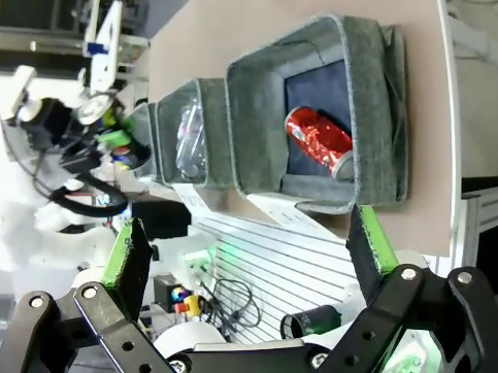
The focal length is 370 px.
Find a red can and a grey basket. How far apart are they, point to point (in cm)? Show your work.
Red can: pixel (317, 135), depth ≈ 50.2 cm
Grey basket: pixel (370, 48), depth ≈ 39.6 cm
Difference in the image plane ≈ 10.6 cm
Depth difference = 50.2 - 39.6 = 10.6 cm
Distance = sqrt(difference in the image plane^2 + depth difference^2) = sqrt(10.6^2 + 10.6^2) = 15.0 cm
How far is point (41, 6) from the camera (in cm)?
570.9
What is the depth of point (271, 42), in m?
0.505
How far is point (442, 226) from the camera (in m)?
0.366
